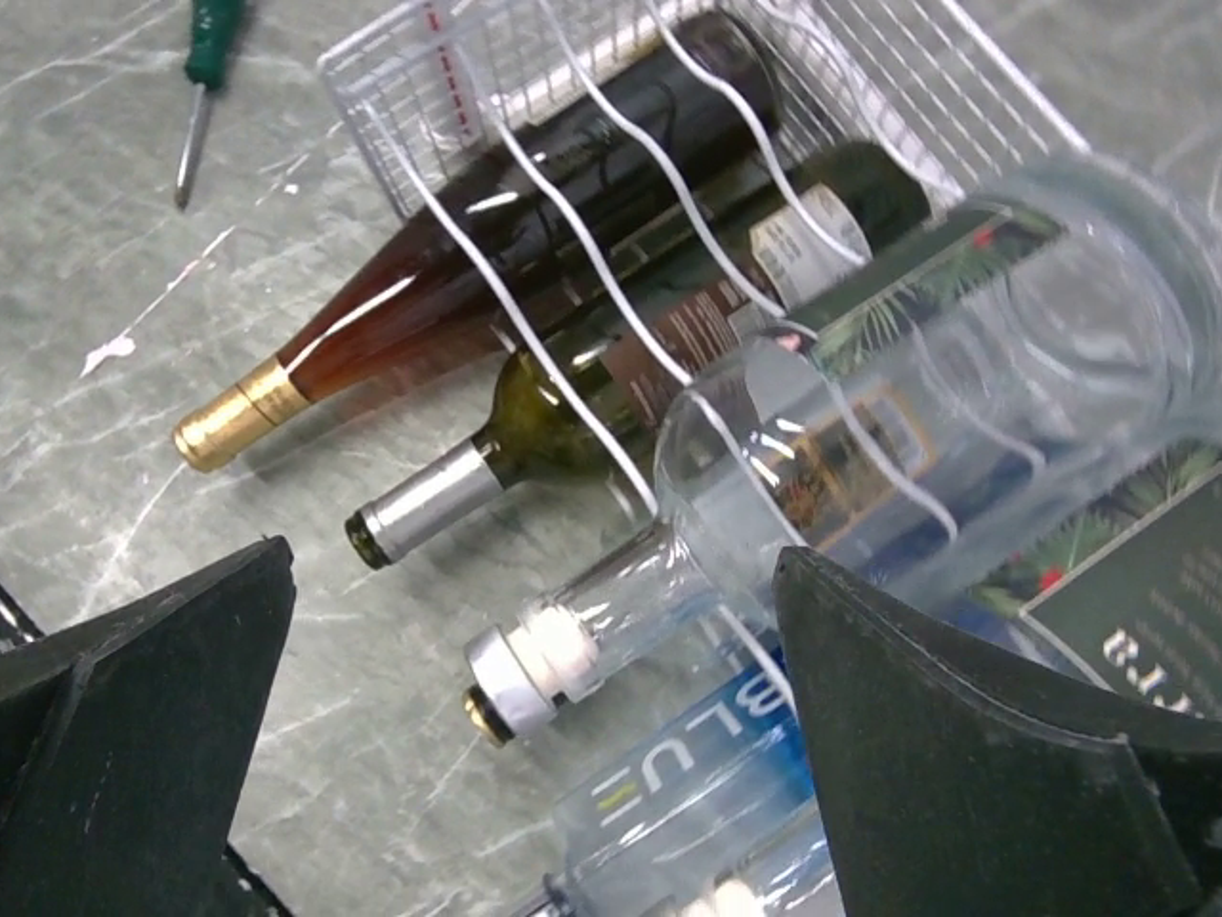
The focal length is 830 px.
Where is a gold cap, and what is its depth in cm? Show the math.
Location: (256, 405)
Opposite edges: (183, 455), (290, 381)
Span in the image = sqrt((290 - 183)^2 + (455 - 381)^2) = 130 px
Real span ≈ 6.0 cm
Distance = focal length * real span / span in the image = 830 * 6.0 / 130 = 38.3 cm
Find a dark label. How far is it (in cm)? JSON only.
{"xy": [1184, 593], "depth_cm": 20.2}
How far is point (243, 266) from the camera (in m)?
0.45
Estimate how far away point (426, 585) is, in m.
0.41
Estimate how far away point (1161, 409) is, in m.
0.24
